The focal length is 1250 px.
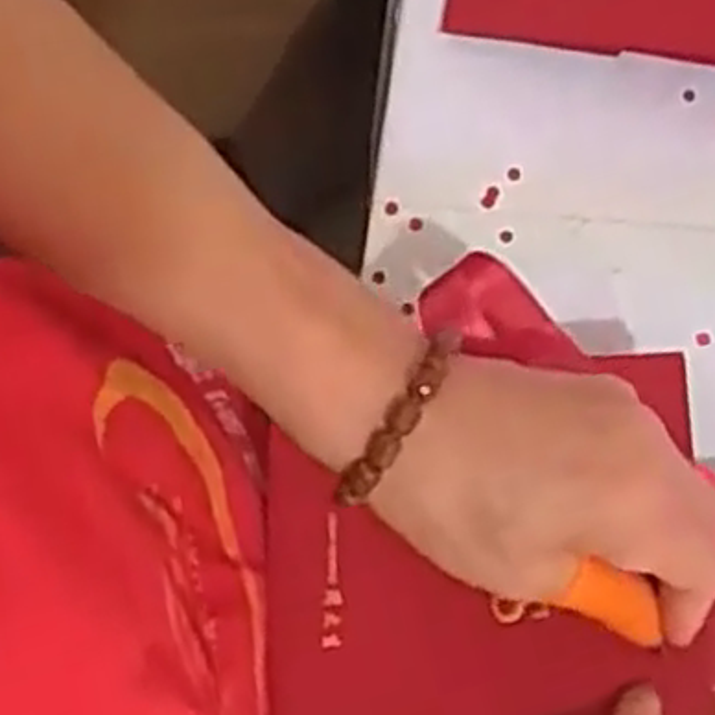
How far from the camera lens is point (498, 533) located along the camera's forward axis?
0.323 meters

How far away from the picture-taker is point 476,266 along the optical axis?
0.407 m

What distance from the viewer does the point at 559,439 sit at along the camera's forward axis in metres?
0.321

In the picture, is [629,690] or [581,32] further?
[581,32]

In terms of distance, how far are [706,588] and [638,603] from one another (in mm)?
22

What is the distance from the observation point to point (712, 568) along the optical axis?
1.090ft

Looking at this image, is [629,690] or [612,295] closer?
[629,690]

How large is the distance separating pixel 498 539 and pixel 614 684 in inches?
3.48

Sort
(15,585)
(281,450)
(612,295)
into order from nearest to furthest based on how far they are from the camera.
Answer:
(15,585) → (281,450) → (612,295)

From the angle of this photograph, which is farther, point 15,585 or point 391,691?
point 391,691

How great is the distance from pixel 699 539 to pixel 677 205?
6.92 inches

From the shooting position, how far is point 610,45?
466 millimetres

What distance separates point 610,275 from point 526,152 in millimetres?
57

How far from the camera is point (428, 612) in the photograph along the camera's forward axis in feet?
1.312

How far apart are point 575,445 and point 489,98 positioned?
7.68 inches

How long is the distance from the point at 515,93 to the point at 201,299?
197 mm

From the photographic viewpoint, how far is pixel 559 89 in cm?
46.9

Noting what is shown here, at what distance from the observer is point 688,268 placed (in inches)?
18.02

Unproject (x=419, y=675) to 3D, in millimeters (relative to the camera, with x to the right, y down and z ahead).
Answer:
(20, 98, 396)

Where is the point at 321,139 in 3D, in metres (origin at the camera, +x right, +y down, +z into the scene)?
(-0.022, -0.136, 0.776)

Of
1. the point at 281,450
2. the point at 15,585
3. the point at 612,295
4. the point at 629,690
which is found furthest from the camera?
the point at 612,295

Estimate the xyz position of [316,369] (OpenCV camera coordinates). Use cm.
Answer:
(-1.0, 0.3, 32.5)

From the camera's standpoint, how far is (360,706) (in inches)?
15.65
